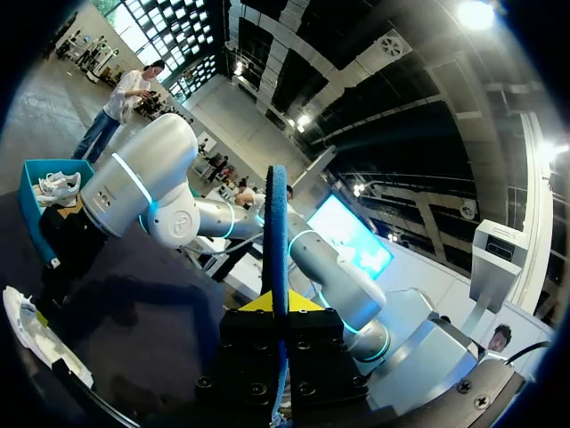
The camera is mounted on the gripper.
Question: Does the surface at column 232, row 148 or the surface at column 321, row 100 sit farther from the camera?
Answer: the surface at column 232, row 148

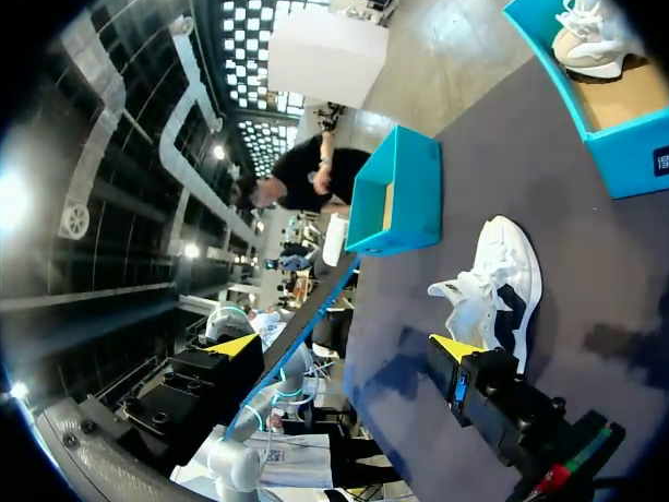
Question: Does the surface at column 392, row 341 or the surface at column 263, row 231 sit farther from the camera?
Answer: the surface at column 263, row 231

